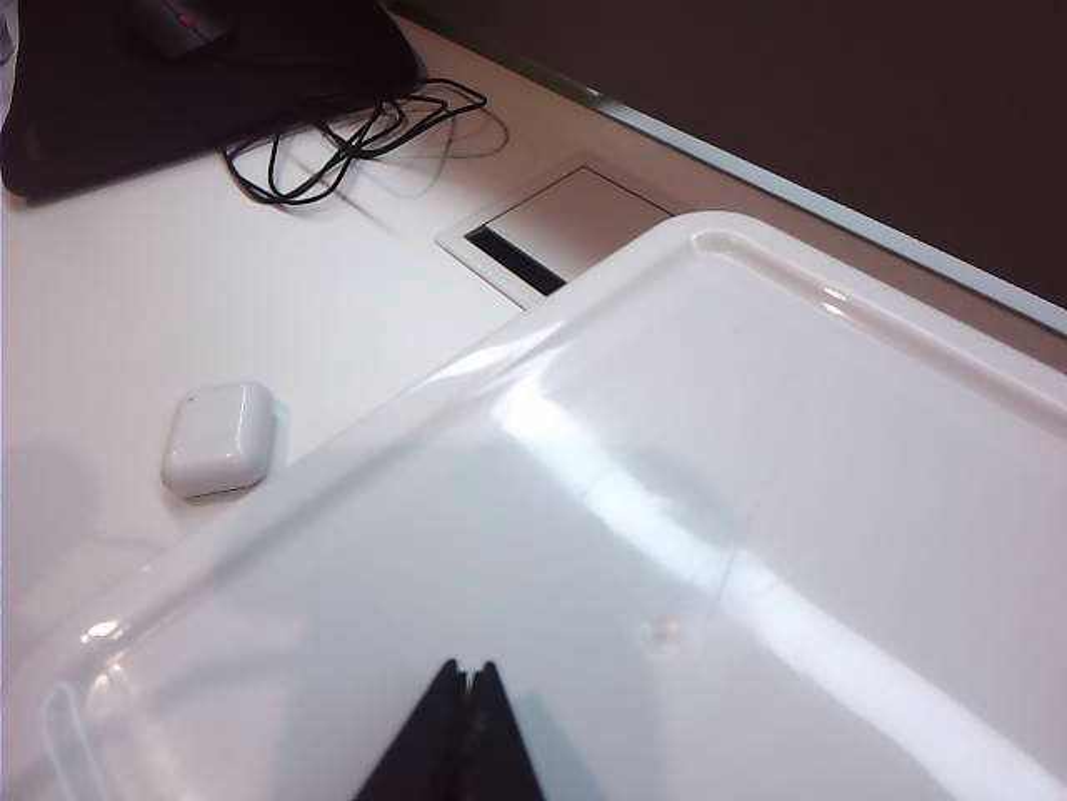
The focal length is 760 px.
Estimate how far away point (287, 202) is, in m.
0.471
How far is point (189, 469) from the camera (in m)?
0.319
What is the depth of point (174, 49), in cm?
56.8
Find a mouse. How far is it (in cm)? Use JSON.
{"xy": [175, 29], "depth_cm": 57.5}
